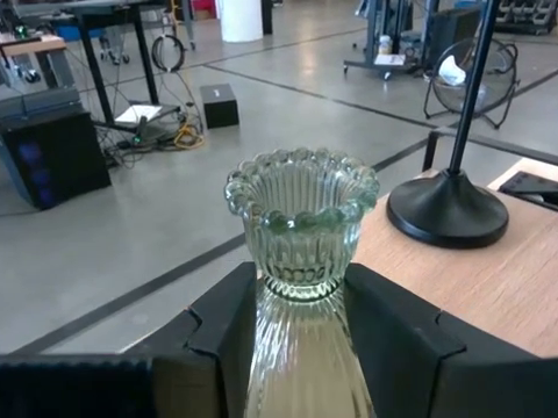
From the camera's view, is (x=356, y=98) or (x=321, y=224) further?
(x=356, y=98)

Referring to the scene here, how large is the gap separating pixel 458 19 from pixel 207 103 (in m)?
2.451

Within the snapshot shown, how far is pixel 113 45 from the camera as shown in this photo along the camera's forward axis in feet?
13.157

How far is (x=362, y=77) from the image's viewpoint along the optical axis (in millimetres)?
3799

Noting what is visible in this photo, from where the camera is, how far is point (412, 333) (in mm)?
67

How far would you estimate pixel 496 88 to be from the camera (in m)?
2.816

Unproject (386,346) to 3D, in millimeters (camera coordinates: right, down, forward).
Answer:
(22, 28, 78)

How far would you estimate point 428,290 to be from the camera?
0.185 m

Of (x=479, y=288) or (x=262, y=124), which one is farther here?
(x=262, y=124)

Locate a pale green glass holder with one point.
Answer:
[301,233]

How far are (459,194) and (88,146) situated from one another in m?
2.253

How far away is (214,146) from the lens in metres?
2.663

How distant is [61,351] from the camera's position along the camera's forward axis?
4.252 ft

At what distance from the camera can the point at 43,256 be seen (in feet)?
5.714

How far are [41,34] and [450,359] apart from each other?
278.5 centimetres

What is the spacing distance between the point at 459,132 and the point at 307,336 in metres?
0.151

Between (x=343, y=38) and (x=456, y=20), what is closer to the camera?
(x=456, y=20)

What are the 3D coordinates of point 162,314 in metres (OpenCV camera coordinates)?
(-0.449, 0.403, 1.424)
